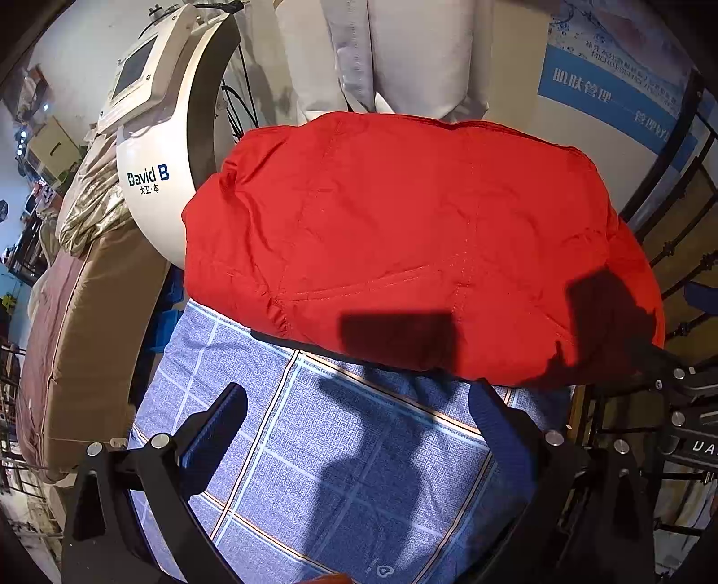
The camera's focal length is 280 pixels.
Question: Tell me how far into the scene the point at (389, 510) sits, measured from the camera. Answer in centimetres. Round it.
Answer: 31 centimetres

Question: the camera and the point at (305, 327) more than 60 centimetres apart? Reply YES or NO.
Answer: NO

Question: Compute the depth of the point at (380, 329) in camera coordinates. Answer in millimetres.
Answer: 227 millimetres

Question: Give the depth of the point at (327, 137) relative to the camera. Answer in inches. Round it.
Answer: 9 inches

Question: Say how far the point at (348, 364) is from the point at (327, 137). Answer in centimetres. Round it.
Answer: 30 centimetres

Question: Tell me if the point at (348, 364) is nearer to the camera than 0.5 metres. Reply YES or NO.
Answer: YES

